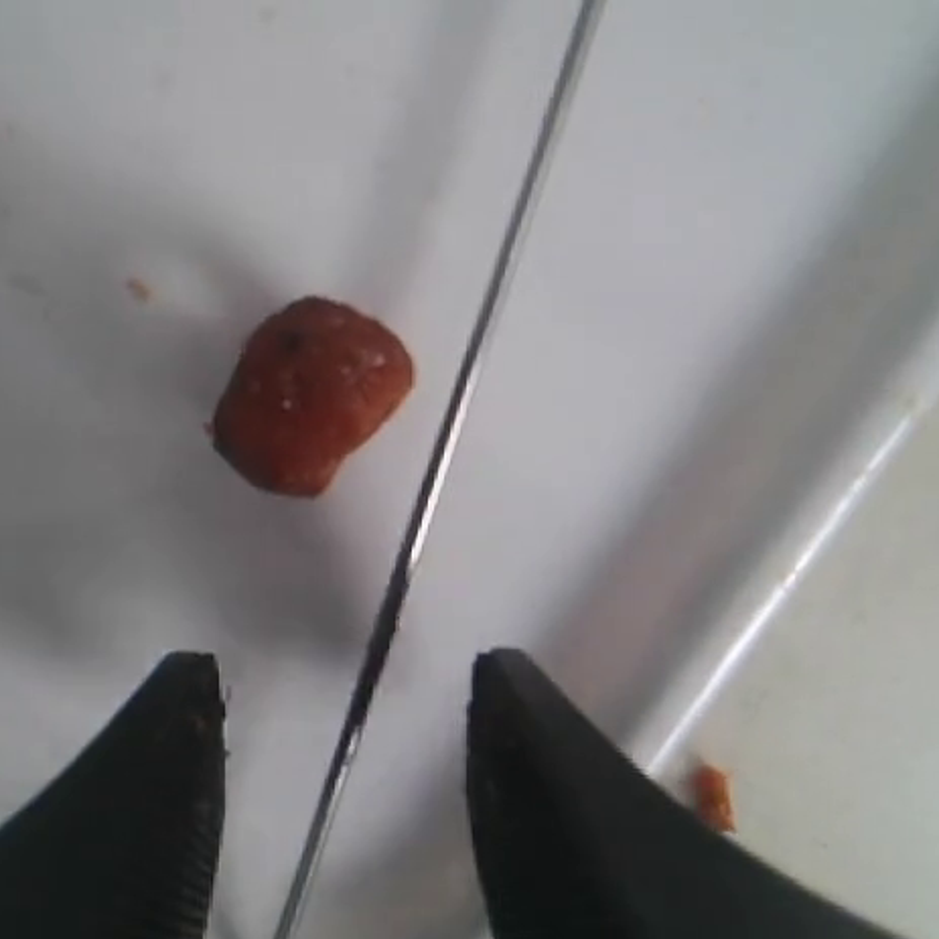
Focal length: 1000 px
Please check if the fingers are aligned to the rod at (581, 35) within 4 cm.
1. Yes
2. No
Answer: 2
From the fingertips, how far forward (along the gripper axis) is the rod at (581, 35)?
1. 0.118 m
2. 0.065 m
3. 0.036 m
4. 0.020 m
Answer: 3
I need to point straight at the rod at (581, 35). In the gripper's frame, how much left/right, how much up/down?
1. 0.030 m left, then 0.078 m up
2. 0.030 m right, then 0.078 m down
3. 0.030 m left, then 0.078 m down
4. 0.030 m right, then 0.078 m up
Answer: 4
